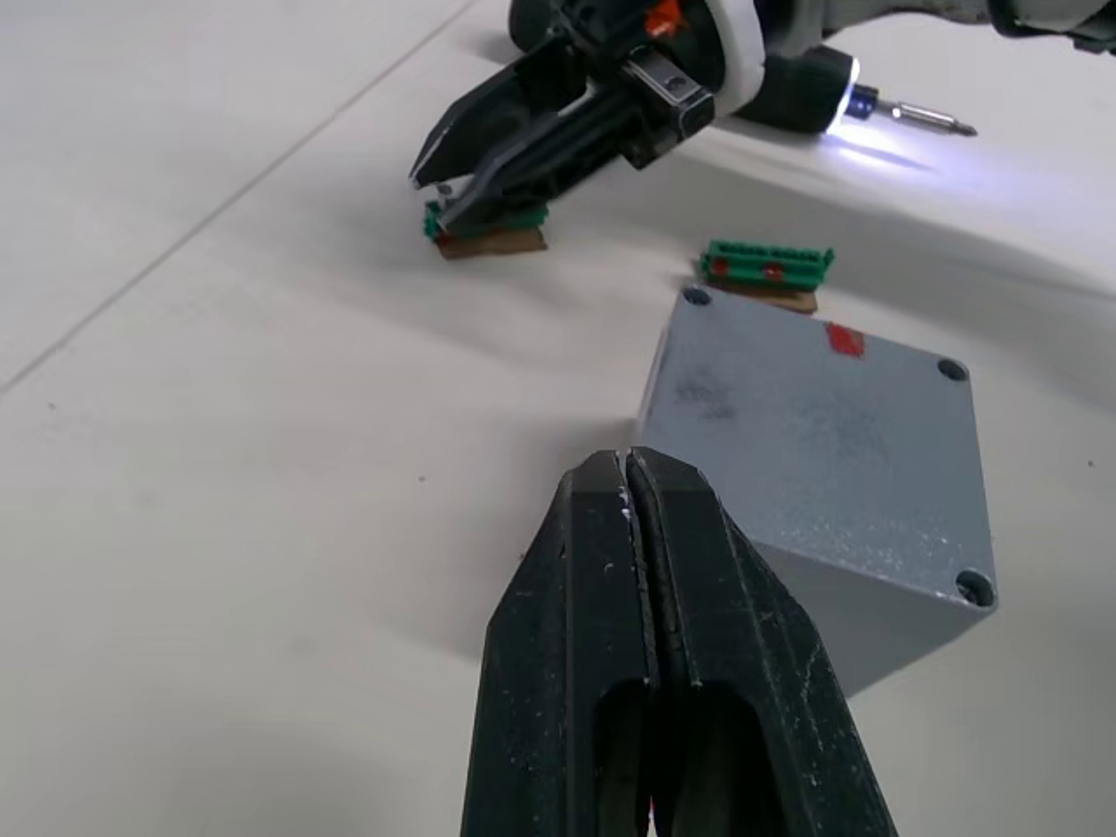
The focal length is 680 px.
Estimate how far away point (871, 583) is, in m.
0.12
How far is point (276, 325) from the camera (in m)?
0.21
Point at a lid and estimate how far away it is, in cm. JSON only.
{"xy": [822, 393], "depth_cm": 14.8}
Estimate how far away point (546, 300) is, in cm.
22.4
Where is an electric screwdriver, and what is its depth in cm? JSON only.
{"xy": [822, 93], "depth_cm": 30.3}
